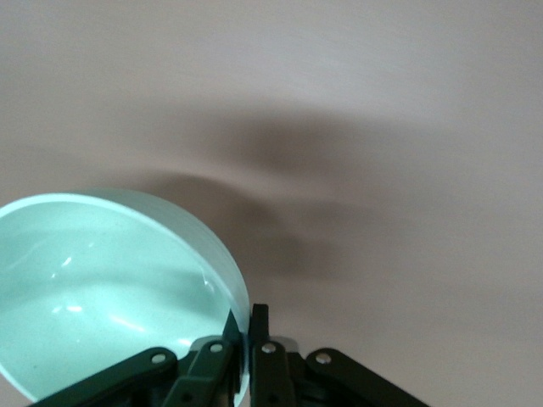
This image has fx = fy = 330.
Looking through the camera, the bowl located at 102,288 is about 19.4 cm away.
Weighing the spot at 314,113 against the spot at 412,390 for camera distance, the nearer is the spot at 314,113.
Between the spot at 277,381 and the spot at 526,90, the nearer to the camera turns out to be the spot at 277,381.
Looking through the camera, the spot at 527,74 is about 18.0 cm away.
